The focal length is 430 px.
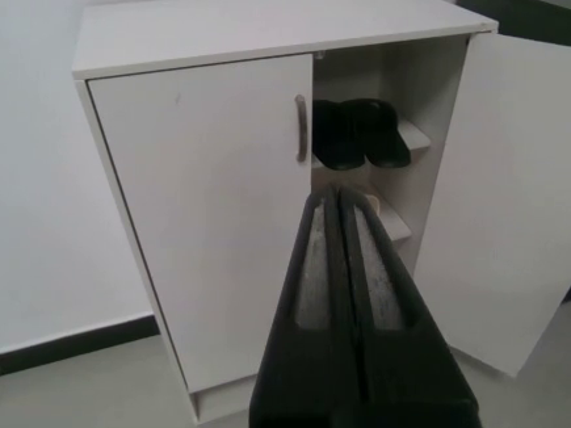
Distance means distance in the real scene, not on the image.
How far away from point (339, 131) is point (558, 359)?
792mm

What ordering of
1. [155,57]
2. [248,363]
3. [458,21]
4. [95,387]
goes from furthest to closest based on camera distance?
[95,387] > [248,363] > [458,21] > [155,57]

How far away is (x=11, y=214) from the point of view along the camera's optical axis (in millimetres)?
749

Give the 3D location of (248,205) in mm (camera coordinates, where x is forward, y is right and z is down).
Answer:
(554, -47, -11)

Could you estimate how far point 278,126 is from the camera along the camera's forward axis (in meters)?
0.498

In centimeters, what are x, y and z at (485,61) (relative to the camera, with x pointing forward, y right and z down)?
(52.8, 24.8, -19.0)

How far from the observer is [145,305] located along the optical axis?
967mm

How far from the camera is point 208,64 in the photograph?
43.4 cm

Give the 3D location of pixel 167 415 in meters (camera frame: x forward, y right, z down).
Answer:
(0.889, -0.242, 0.413)

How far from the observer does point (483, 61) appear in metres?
0.528

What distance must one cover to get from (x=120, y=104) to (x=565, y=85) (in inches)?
19.71

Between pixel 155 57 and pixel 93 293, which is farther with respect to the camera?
pixel 93 293

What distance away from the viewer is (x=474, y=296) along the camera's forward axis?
753 millimetres

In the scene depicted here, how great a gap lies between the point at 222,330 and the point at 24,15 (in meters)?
0.523

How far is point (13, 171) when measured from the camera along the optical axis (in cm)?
70.5

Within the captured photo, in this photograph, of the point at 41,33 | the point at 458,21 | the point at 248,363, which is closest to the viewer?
the point at 458,21

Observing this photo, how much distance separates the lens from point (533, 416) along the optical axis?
34.88 inches

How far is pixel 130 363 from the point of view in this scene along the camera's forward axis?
0.969m

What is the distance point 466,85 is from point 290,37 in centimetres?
25.4

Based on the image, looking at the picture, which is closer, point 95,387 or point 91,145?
point 91,145

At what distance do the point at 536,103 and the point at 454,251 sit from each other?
283 millimetres

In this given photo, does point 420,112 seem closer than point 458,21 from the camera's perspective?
No

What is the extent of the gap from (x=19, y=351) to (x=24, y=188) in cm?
40.9
